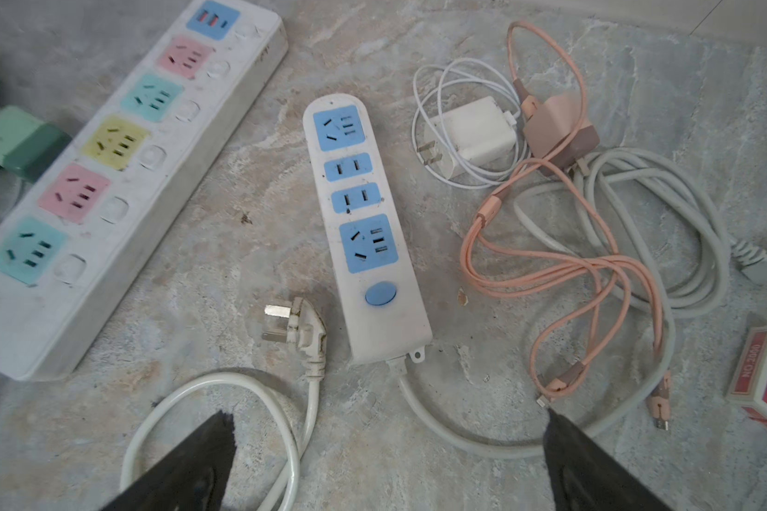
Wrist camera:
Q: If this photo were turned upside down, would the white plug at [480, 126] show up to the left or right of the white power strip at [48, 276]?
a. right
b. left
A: b.
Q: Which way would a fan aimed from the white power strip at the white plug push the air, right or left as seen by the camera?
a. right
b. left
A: a.
